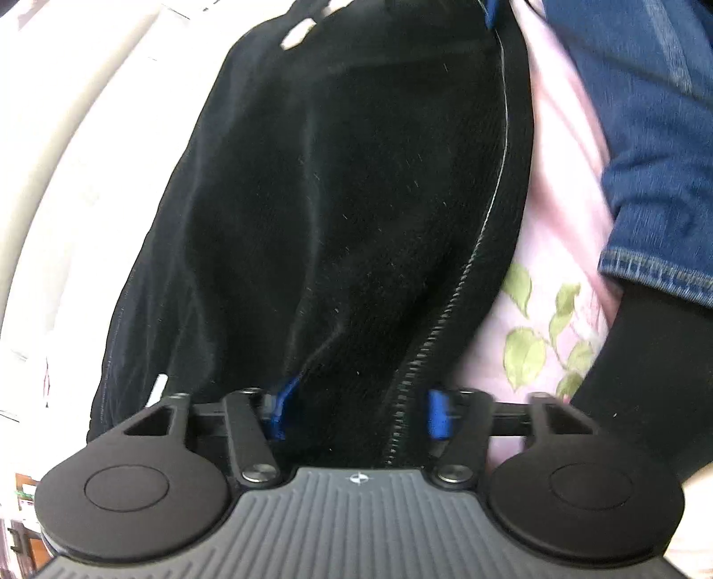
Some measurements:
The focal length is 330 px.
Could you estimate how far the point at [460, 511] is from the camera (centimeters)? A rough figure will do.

Approximately 5 cm.

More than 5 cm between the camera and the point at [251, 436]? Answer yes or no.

Yes.

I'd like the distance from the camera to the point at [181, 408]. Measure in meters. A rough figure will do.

About 0.08 m from the camera.

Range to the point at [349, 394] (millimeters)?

139 mm, roughly.

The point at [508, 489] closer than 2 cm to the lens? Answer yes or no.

No.

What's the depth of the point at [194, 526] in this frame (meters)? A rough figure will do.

About 0.04 m.

